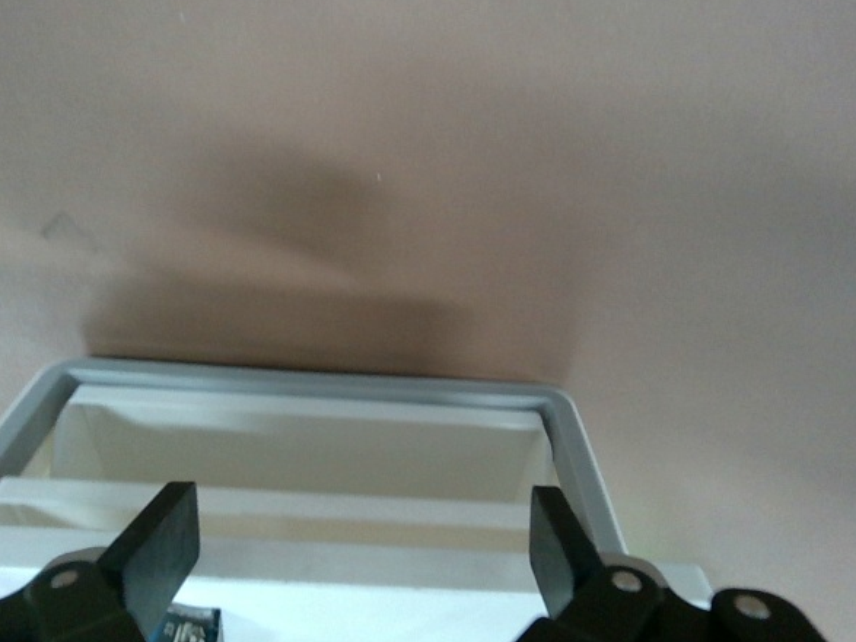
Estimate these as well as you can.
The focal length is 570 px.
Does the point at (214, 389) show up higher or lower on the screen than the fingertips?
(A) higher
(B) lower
(A) higher

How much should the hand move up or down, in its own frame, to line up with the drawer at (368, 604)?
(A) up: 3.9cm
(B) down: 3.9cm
(B) down: 3.9cm

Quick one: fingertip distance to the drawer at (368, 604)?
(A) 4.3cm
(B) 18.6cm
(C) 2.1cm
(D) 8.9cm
(A) 4.3cm

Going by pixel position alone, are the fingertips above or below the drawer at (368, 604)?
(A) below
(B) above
(B) above

